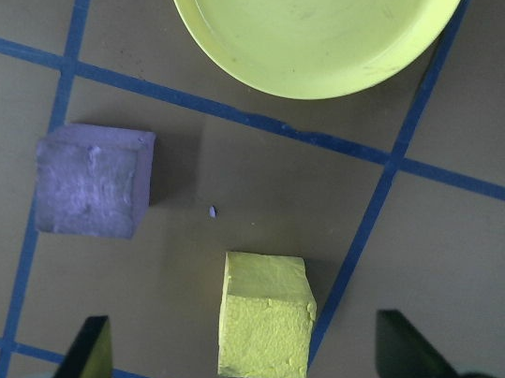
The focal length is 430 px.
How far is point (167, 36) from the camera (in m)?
0.29
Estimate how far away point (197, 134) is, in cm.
30.7
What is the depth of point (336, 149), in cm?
30.6
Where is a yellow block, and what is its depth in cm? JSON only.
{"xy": [266, 316], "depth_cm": 27.2}
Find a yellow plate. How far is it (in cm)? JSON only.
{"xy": [318, 3], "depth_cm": 27.7}
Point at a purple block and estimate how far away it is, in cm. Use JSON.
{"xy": [94, 181], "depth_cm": 25.5}
